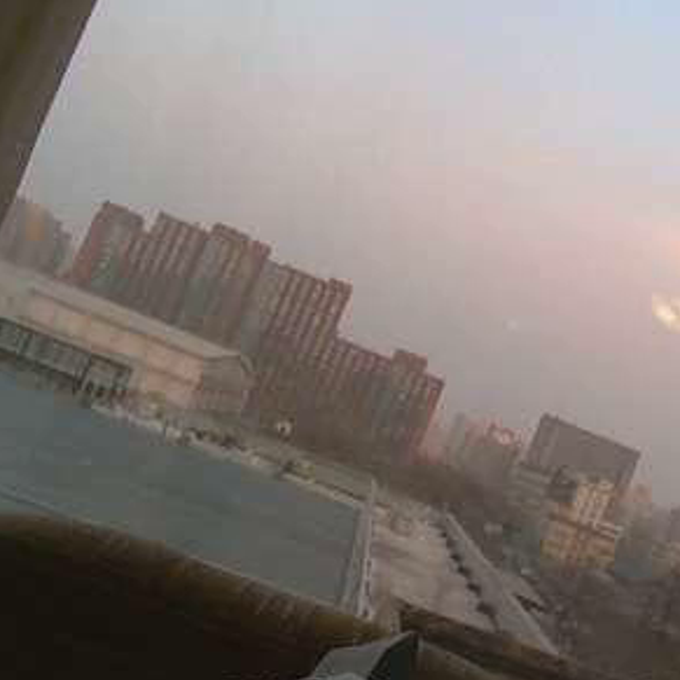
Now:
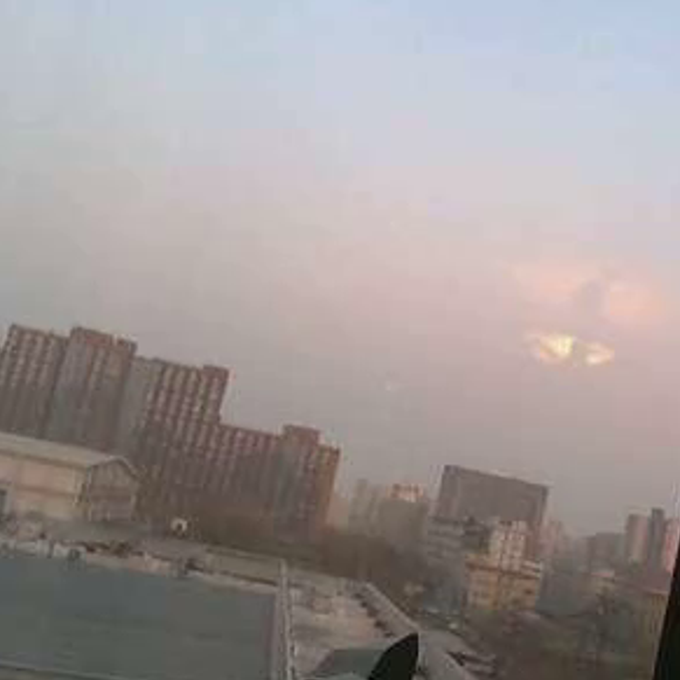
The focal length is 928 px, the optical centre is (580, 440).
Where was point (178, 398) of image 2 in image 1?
[301, 307]
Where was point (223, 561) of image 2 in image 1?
[320, 470]
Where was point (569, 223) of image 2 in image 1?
out of view
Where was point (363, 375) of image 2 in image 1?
[483, 309]
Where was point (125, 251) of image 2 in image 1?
[274, 151]
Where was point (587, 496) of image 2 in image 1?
[679, 468]
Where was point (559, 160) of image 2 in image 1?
out of view
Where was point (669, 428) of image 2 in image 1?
out of view
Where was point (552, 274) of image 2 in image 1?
out of view
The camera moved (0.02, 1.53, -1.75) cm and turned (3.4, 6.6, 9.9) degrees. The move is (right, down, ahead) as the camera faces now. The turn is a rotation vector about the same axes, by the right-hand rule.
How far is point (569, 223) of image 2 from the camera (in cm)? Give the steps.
Match in image 1: out of view, so can't triangulate
Estimated depth ~ 89.1 cm
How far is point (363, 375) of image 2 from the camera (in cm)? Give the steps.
Match in image 1: (483, 309)
Lens distortion: small
Corrected for the turn = (483, 309) rotated by (-3.4, -6.6, -9.9) degrees = (358, 391)
Parallax in y = 391 - 375 = 16 px
Pixels from centre = 391 - 440 = -49 px
Depth = (focal length * move down - pixels from centre * move ahead) / parallax = (928 * 1.53 - (-49) * (-1.75)) / 16 = (1419.84 - 85.75) / 16 = 1334.09 / 16 = 83.4 cm
